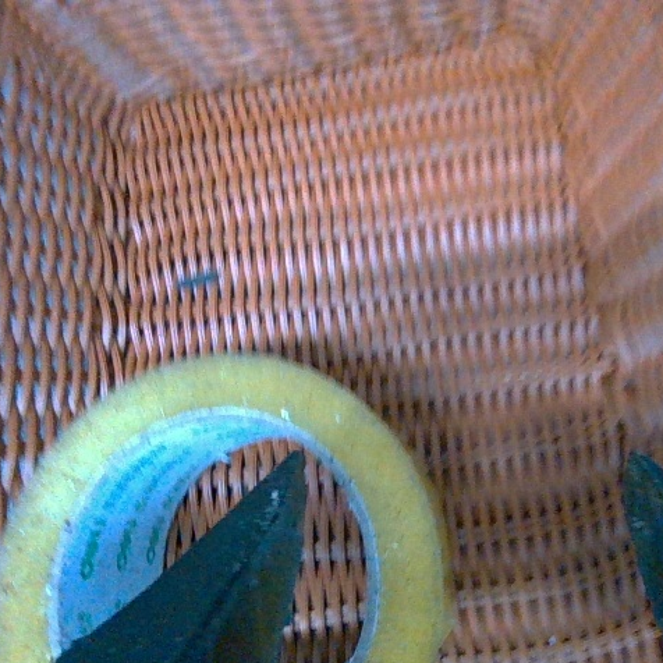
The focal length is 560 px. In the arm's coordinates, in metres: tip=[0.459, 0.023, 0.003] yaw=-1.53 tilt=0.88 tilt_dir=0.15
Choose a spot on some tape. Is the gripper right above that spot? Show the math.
Tape: pixel (380, 502)
Where the gripper would land: (464, 498)
Offset right in the image ≈ -0.017 m
Offset up in the image ≈ -0.005 m
Image right, in the arm's axes = (cos(yaw), sin(yaw)) = (cos(-1.53), sin(-1.53)) = (0.041, -0.999)
Image up, in the arm's axes = (-sin(yaw), cos(yaw)) = (0.999, 0.041)
Move = offset right · image right + offset up · image up = -0.017 · (0.041, -0.999) + (-0.005) · (0.999, 0.041) = (-0.006, 0.017) m
New position = tip + move = (0.459, 0.023) + (-0.006, 0.017) = (0.453, 0.040) m
Length of the move = √((-0.006)² + 0.017²) = 0.018 m
Lined up (within 0.02 m)? 0.018 < 0.02, so yes
